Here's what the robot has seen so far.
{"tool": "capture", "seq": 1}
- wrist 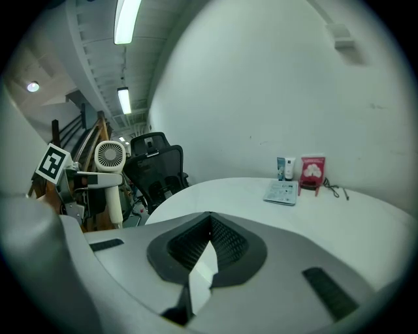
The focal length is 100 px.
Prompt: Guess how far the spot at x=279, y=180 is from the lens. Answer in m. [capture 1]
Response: 0.404 m

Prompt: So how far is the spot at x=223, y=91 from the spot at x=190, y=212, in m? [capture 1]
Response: 0.676 m

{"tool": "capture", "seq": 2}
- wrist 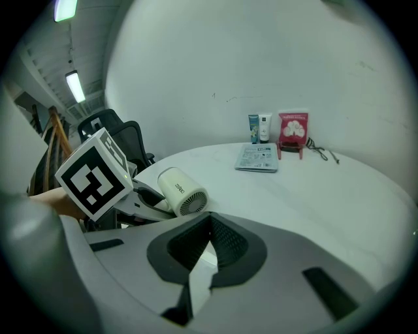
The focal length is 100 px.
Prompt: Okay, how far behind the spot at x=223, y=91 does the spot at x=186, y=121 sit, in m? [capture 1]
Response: 0.434 m

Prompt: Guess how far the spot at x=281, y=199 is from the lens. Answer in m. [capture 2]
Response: 0.165 m

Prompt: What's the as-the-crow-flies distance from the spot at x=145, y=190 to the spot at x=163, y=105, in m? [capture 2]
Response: 0.630 m

